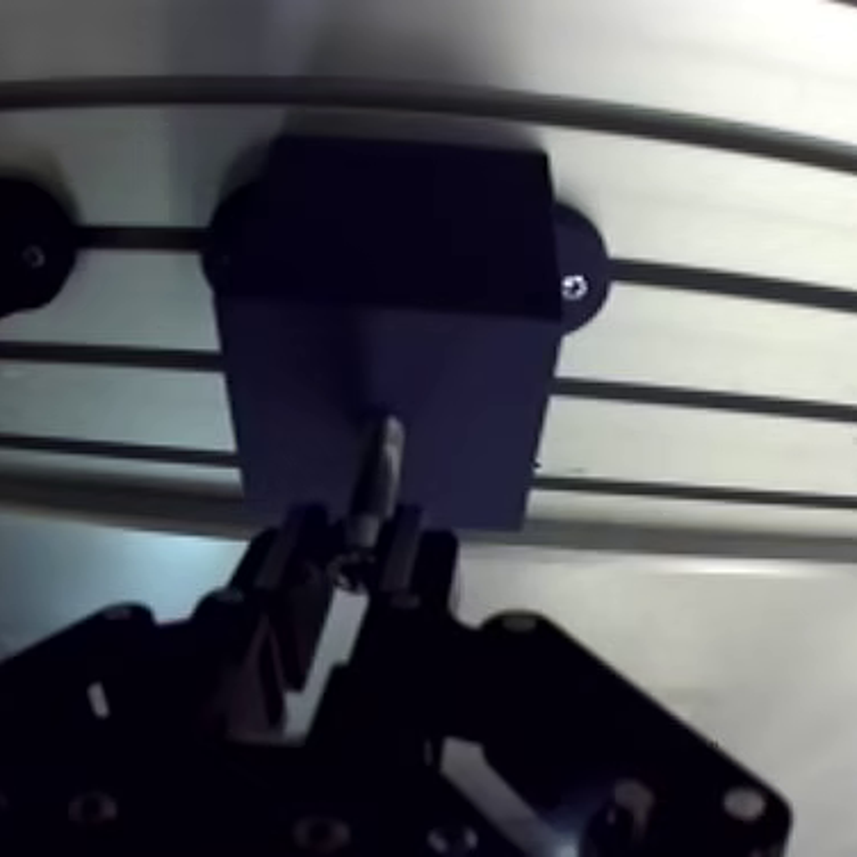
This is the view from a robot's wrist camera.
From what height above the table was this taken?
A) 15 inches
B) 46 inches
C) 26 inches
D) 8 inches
D

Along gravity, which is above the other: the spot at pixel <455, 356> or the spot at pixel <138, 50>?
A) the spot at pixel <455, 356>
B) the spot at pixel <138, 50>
A

